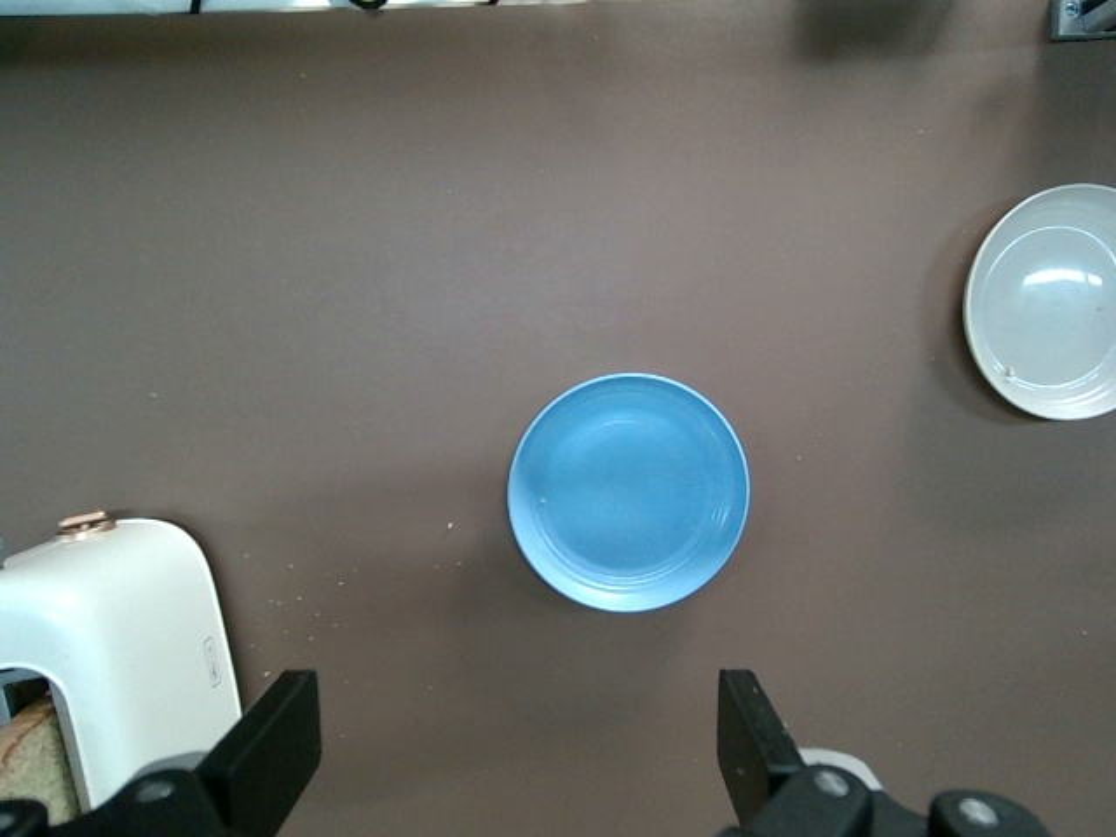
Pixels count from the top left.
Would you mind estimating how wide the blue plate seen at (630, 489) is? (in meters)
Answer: 0.196 m
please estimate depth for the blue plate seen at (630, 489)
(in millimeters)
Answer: 567 mm
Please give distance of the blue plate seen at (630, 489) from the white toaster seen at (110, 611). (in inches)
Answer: 14.8 in
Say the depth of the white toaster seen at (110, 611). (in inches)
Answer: 16.4 in
